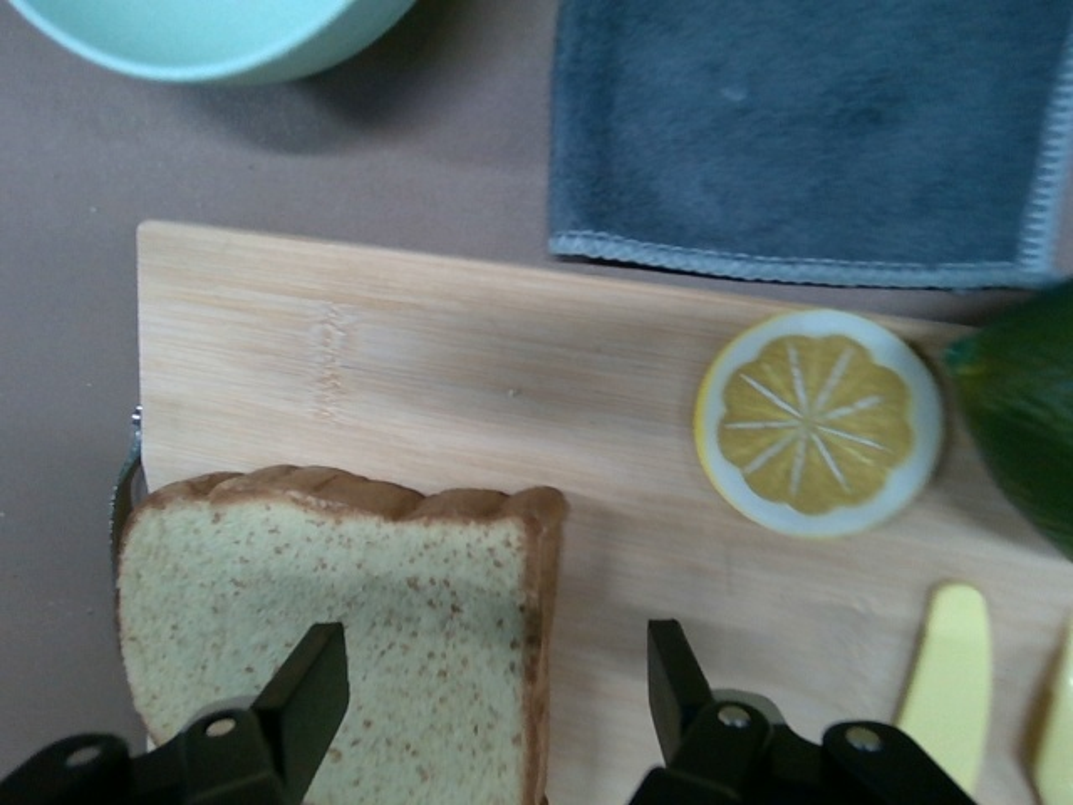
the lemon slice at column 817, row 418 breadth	5.8 centimeters
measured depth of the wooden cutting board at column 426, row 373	18.7 centimeters
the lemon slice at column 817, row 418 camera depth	16.1 centimeters
